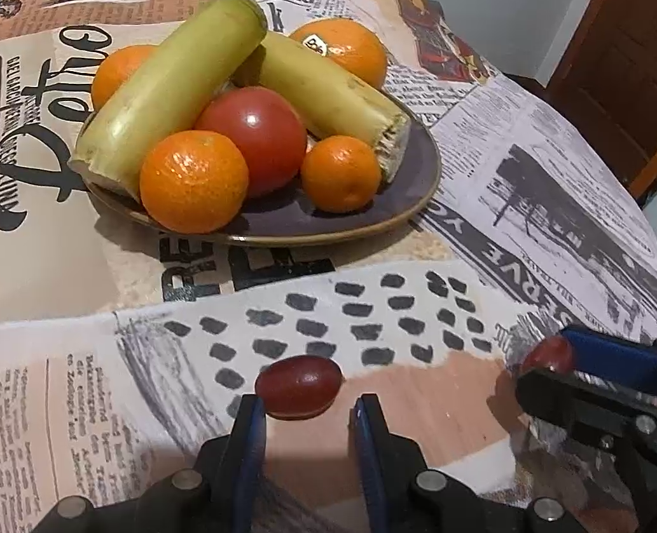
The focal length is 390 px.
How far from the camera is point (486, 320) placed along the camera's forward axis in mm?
167

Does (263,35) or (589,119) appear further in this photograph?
(589,119)

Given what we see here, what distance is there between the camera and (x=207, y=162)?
0.117 metres

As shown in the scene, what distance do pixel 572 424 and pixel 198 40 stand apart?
19.6 centimetres

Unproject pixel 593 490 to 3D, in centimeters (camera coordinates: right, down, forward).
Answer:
(12.1, 9.6, 12.4)

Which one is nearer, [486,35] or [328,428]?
[328,428]

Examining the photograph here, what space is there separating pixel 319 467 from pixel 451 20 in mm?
1815

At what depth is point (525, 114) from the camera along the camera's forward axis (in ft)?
1.000

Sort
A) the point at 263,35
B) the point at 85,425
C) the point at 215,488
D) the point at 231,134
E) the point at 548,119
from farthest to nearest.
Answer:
the point at 548,119 → the point at 263,35 → the point at 231,134 → the point at 85,425 → the point at 215,488

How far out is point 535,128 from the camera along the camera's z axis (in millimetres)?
294

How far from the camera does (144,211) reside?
134mm

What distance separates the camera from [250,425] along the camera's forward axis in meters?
0.096

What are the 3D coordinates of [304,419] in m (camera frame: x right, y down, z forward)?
(-0.008, 0.051, 0.123)

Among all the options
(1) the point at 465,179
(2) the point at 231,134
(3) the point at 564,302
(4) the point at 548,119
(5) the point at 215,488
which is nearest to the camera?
(5) the point at 215,488

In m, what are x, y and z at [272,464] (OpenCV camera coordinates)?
(-0.018, 0.063, 0.112)

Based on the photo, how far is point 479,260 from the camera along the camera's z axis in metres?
0.186

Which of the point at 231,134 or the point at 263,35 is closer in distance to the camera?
the point at 231,134

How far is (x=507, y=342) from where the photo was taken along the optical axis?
16.2cm

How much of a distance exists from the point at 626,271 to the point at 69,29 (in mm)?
521

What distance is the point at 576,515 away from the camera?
0.372 ft

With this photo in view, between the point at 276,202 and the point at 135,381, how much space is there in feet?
0.317

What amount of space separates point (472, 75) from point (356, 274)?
0.289m

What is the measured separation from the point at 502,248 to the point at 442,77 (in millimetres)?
191
